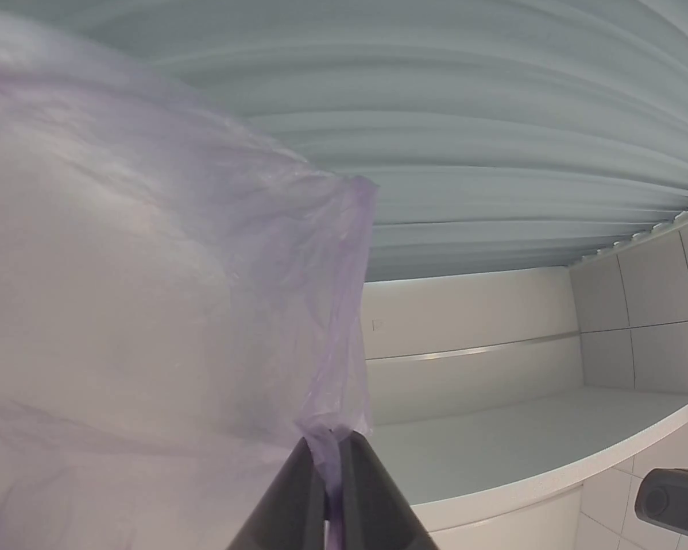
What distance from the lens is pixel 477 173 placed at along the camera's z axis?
2.769ft

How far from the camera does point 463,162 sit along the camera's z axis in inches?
31.25

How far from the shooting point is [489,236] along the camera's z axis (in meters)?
1.345

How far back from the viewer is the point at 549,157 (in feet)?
2.408

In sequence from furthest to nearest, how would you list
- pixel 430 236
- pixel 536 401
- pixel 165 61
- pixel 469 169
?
pixel 536 401 > pixel 430 236 > pixel 469 169 > pixel 165 61

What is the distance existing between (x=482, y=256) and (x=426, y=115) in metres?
1.232

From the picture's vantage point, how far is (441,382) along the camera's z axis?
200.4 cm

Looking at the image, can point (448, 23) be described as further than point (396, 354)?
No

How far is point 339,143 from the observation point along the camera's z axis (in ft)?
2.368

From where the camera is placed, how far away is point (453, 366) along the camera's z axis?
2.005 metres

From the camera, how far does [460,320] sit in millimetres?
2044

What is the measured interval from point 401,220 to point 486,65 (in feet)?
2.378

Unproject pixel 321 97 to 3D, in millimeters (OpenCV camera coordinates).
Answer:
(-43, -368, 561)

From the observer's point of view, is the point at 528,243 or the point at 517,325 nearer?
the point at 528,243

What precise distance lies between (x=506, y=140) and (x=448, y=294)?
1519 mm

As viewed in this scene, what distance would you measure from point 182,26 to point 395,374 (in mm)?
2153

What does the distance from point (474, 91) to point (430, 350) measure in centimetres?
180.8

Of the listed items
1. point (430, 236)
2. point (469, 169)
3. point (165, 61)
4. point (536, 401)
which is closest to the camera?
point (165, 61)

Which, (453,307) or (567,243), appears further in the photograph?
(453,307)

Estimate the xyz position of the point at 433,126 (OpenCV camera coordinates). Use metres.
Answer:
(0.214, -0.350, 0.647)

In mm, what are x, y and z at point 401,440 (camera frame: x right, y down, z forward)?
(380, 1069, 1758)

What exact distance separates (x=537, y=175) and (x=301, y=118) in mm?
750

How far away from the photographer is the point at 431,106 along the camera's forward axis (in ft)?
1.933
